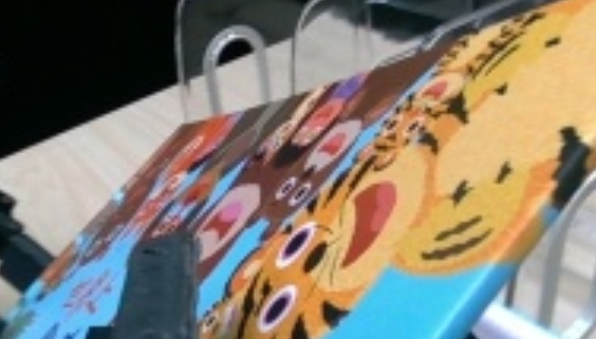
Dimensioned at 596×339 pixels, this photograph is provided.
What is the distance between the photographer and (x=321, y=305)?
0.093 metres

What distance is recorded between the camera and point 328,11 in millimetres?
441

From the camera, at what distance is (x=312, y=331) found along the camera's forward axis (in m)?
0.090

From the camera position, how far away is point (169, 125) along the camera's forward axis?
22.72 inches

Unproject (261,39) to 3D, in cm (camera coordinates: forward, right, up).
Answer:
(42.6, -2.4, 7.7)

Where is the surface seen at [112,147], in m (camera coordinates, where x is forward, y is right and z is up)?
(0.558, -0.153, 0.018)

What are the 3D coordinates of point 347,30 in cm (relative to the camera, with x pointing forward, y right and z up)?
(45.4, 2.9, 8.6)

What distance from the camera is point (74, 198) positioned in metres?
0.494

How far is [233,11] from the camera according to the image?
40.8cm

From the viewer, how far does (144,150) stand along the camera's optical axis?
0.546 meters

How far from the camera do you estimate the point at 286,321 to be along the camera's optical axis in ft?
0.322

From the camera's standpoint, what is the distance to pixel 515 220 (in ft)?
0.255
